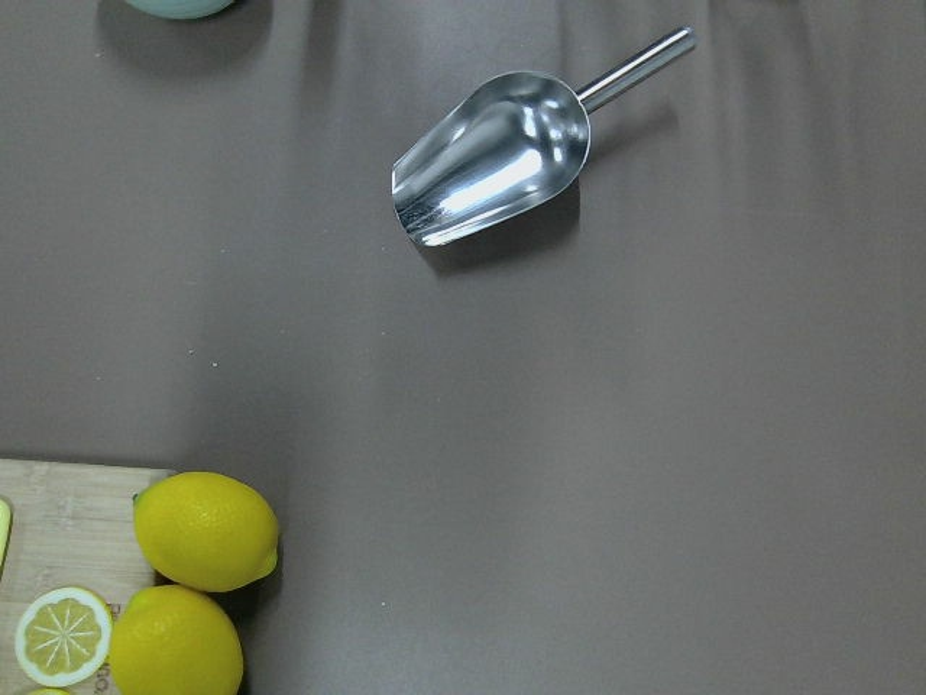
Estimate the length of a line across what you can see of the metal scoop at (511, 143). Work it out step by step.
Real size: about 21.1 cm
Opposite edges: (394, 202), (660, 69)
Size in pixels = sqrt((660 - 394)^2 + (202 - 69)^2) = 297 px
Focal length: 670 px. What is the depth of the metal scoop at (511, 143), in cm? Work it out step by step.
Depth = focal length * real size / size in pixels = 670 * 21.1 / 297 = 47.6 cm
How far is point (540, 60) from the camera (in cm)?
52.1
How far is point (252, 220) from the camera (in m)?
0.488
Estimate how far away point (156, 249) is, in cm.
48.2
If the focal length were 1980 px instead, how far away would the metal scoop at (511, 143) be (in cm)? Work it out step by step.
Depth = focal length * real size / size in pixels = 1980 * 21.1 / 297 = 140.7 cm
